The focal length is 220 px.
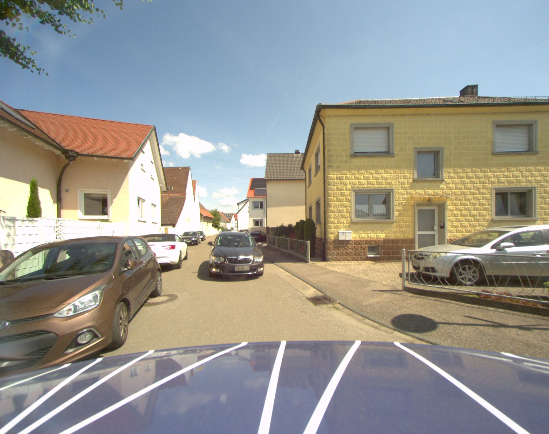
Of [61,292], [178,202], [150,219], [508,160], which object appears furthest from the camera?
[178,202]

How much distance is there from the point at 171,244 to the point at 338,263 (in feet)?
22.9

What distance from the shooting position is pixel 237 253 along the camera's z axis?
22.7 feet

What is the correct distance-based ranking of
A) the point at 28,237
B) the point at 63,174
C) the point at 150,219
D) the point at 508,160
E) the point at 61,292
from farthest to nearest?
the point at 150,219 > the point at 63,174 > the point at 508,160 > the point at 28,237 > the point at 61,292

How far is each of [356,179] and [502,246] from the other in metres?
5.28

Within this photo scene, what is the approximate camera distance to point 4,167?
26.8 feet

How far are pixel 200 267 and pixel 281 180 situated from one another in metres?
14.5

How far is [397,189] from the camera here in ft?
30.9

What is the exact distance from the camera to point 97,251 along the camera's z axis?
3701 mm

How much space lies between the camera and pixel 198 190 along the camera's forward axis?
143 feet

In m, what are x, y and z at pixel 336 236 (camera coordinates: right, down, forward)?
(2.72, 0.86, 9.48)

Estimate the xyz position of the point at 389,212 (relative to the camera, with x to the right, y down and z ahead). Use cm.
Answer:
(512, -21, 959)

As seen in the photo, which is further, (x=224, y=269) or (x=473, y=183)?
(x=473, y=183)

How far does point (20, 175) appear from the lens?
8.81m

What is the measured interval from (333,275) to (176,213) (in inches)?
869

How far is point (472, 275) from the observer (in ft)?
16.8

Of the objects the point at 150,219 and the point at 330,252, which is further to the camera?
the point at 150,219

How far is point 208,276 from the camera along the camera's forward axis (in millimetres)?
6855

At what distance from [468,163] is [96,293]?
1291 cm

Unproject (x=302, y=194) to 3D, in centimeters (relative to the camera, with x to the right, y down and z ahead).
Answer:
(296, -224, 2259)

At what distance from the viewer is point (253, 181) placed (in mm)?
39001

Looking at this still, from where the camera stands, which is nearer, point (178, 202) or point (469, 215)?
point (469, 215)

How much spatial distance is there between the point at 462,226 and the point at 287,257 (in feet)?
27.1
